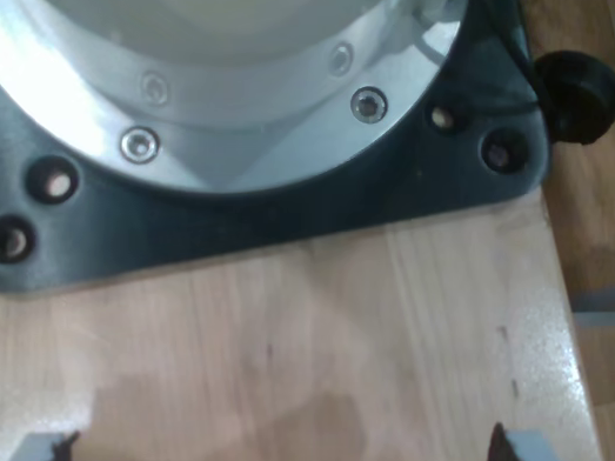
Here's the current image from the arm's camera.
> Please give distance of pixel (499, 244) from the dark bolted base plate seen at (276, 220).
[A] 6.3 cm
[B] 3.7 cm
A
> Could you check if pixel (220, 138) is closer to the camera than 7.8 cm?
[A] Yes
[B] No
B
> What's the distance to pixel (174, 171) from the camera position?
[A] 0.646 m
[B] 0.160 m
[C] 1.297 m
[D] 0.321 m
B
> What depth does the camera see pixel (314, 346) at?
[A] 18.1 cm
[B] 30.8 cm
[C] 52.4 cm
A
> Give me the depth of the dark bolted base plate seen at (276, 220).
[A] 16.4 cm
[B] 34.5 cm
A
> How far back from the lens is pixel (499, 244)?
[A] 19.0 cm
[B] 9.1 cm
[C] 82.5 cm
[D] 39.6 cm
A
